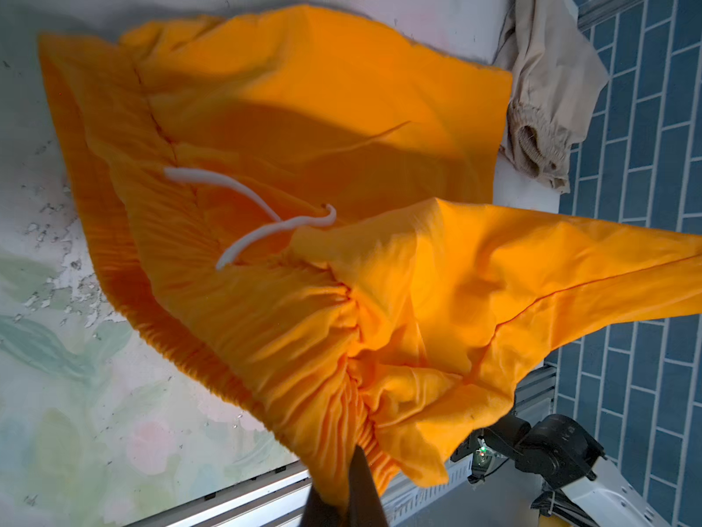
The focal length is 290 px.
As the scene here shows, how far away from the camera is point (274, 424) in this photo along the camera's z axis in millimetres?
84

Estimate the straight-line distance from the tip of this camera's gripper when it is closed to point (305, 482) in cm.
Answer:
28.8

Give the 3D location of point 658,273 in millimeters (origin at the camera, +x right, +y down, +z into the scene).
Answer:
(243, 8, 243)

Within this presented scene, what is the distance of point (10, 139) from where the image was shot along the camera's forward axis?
177 mm

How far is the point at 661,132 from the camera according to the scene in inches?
23.56

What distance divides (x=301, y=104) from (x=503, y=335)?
260mm

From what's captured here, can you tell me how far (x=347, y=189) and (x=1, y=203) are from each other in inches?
9.68

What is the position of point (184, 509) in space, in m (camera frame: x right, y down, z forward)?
(-0.147, 0.203, 0.242)

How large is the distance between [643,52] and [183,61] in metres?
0.828

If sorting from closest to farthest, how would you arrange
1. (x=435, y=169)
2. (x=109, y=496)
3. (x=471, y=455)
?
1. (x=109, y=496)
2. (x=435, y=169)
3. (x=471, y=455)

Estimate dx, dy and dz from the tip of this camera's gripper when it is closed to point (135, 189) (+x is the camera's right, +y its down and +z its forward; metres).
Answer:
(-0.117, -0.095, 0.075)

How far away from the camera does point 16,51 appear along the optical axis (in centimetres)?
17.8

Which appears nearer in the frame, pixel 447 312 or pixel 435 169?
pixel 447 312

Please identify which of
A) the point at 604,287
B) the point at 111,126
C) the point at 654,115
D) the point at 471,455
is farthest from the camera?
the point at 654,115

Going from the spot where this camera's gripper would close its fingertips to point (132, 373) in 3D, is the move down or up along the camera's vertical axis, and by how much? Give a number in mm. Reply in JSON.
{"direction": "down", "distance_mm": 22}

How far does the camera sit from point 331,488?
0.226 feet

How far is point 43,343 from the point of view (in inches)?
7.33

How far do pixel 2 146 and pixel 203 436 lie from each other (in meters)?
0.236

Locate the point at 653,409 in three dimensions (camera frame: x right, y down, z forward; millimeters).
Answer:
(599, 271, 590)

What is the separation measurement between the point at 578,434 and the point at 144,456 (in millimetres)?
534

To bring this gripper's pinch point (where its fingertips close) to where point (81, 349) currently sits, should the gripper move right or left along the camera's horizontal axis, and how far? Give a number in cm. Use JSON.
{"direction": "left", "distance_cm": 18.6}

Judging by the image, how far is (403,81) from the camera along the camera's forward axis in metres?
0.347

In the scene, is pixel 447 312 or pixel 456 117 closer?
pixel 447 312

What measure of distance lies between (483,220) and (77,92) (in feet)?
0.926

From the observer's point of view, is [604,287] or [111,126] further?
[604,287]

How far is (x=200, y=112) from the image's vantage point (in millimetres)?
222

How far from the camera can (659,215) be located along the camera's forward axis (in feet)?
1.961
